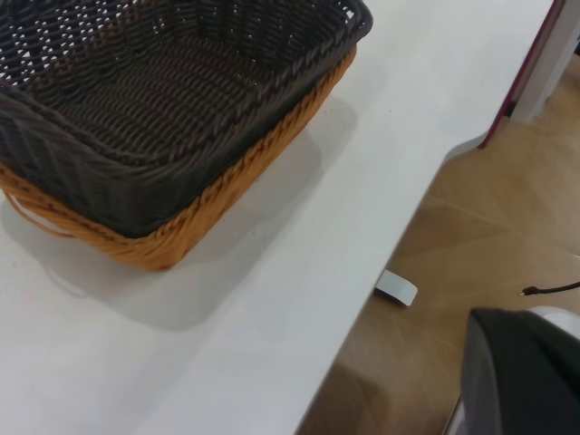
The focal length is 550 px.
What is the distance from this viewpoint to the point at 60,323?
42.8cm

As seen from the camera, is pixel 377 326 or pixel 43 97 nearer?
pixel 43 97

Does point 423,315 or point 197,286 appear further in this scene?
point 423,315

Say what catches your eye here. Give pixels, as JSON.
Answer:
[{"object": "red-edged panel", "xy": [505, 105]}]

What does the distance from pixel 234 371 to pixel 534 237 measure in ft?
4.439

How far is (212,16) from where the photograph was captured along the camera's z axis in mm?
552

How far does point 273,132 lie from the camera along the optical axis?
0.440m

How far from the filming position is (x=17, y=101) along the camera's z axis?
319 millimetres

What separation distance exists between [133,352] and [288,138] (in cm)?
21.4

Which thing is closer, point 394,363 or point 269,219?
point 269,219

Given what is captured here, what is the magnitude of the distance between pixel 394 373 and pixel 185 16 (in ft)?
3.315

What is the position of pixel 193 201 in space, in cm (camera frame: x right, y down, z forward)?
(-7.3, -1.6, 39.5)

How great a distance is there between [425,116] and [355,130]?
0.262 feet

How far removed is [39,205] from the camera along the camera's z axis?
394 millimetres

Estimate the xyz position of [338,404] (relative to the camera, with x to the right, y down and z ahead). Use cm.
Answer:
(9.6, 41.3, 127.3)

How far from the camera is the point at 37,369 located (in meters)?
0.407

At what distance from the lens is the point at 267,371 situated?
1.374ft

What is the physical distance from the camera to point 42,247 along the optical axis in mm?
464
